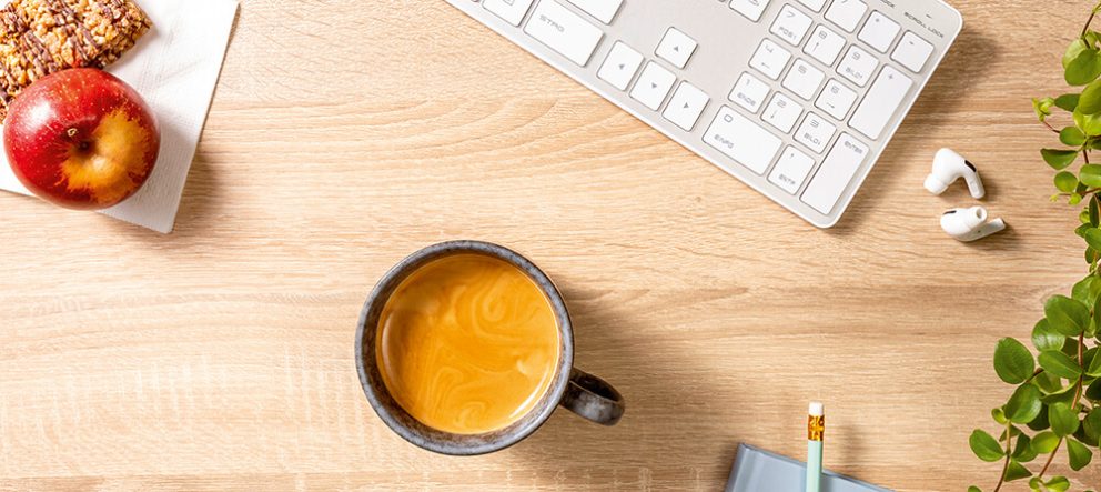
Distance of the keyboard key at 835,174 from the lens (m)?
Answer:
0.654
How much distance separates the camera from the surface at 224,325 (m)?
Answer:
0.666
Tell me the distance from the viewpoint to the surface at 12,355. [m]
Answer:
0.668
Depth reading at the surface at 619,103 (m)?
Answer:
0.655
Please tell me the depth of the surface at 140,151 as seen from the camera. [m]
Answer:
0.640
